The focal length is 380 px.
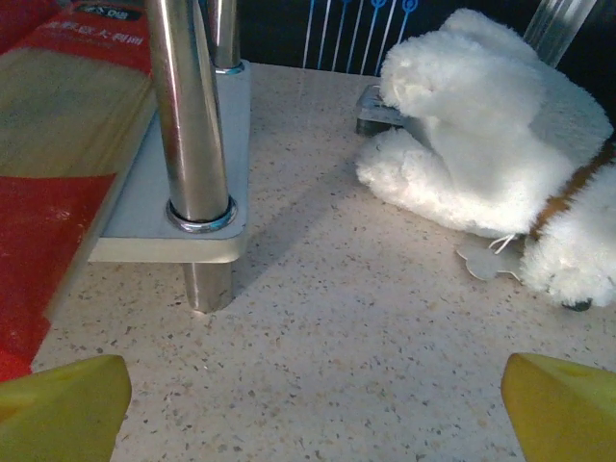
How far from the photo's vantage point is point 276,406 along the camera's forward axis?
0.18m

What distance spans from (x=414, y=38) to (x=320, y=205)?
126 mm

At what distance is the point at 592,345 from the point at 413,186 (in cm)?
14.9

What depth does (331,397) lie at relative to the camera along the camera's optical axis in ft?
0.60

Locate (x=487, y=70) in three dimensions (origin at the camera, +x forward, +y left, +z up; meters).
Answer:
(0.215, -0.102, 0.094)

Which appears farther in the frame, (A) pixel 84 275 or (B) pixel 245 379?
(A) pixel 84 275

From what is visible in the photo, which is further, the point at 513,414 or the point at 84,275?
the point at 84,275

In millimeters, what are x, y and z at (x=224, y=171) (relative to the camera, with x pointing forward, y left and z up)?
(155, 35, 26)

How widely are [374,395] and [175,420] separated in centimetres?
9.5

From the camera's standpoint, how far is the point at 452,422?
0.602ft

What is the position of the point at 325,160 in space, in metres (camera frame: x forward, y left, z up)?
(0.328, -0.014, 0.065)

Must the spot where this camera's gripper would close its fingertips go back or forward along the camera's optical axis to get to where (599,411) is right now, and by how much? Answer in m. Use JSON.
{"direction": "back", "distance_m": 0.029}

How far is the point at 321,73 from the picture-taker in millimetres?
460

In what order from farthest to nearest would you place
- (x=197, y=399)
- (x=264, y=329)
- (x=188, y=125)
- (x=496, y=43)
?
(x=496, y=43)
(x=264, y=329)
(x=197, y=399)
(x=188, y=125)

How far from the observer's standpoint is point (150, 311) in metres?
0.20

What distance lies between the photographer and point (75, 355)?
0.18 m

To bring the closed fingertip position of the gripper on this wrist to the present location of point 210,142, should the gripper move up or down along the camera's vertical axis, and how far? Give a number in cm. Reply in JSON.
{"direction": "up", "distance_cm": 6.8}

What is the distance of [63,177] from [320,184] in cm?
19.5

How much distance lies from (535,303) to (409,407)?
0.12 metres

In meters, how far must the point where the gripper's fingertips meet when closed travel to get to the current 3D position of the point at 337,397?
0.10

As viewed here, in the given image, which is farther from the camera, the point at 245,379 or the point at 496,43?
the point at 496,43

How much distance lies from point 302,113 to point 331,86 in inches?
3.20

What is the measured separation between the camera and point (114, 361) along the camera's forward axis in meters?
0.09

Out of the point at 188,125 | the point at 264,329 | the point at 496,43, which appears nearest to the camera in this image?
the point at 188,125

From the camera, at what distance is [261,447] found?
164mm

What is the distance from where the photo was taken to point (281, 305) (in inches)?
8.53

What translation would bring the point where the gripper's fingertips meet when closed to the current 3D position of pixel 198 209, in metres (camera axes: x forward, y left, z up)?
(0.063, 0.047, 0.045)
